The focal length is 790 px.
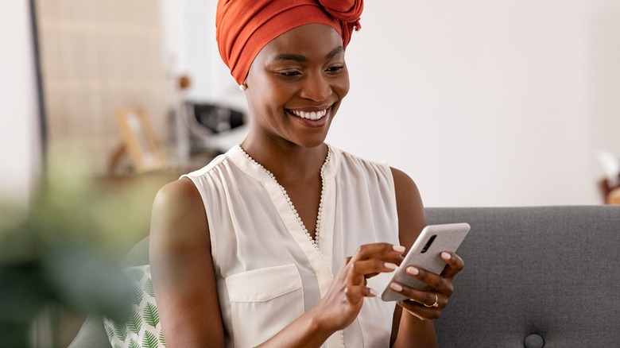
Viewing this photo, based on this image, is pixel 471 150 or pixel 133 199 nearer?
pixel 133 199

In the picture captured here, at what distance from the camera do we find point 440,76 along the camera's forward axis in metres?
3.46

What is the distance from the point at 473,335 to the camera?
1784 mm

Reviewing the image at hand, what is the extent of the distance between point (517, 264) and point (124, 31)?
14.1 ft

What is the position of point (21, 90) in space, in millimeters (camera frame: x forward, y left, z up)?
(4383, 1613, 468)

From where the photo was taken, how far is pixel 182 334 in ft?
4.57

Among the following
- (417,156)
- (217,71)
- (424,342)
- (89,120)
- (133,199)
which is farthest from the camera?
(217,71)

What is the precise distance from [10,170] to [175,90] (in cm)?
573

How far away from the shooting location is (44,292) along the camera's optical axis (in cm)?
39

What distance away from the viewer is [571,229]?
1.80 meters

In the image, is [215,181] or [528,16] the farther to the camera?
[528,16]

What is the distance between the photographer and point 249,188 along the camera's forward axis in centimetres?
158

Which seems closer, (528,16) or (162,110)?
(528,16)

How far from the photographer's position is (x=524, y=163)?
3850 millimetres

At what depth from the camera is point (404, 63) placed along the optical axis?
3.32 m

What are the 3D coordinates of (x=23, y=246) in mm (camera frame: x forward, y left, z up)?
(373, 136, -35)

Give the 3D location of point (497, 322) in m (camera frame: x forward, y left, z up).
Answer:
(1.78, -0.42, -0.34)

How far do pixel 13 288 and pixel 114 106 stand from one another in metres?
5.21

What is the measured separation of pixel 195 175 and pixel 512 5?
281 centimetres

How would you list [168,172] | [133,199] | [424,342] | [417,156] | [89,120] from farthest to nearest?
[89,120] → [168,172] → [417,156] → [424,342] → [133,199]

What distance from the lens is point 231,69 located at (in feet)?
5.10

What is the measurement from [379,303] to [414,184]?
311 millimetres

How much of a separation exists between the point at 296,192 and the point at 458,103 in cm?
212
